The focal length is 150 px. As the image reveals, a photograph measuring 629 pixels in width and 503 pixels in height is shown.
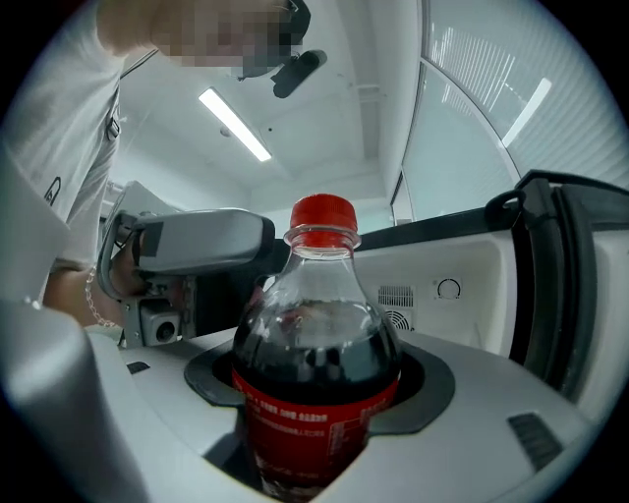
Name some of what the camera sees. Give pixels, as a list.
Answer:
- drink bottle (316, 296)

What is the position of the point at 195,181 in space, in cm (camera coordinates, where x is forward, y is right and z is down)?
(194.4, -203.1, -117.1)

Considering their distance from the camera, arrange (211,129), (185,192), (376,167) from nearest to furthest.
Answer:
(211,129) → (185,192) → (376,167)

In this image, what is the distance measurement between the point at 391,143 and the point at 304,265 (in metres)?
2.12

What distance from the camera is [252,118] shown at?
1592 mm

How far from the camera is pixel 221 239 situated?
0.185ft

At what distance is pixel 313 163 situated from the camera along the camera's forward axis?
2.60m

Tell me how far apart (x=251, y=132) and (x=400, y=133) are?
5.361 feet

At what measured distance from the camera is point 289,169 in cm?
269.3

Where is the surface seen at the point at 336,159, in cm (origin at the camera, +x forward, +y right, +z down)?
(251.4, 38.1, -171.5)

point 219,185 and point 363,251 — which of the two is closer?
point 363,251

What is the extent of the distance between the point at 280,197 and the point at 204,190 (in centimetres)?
141.2

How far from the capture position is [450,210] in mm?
651

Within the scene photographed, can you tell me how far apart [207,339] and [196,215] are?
67 mm

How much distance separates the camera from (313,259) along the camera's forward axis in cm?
7.6

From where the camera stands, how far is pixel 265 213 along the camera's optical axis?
2.83m

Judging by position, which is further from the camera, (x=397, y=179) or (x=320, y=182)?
(x=320, y=182)

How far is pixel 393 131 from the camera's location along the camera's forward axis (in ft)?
4.21
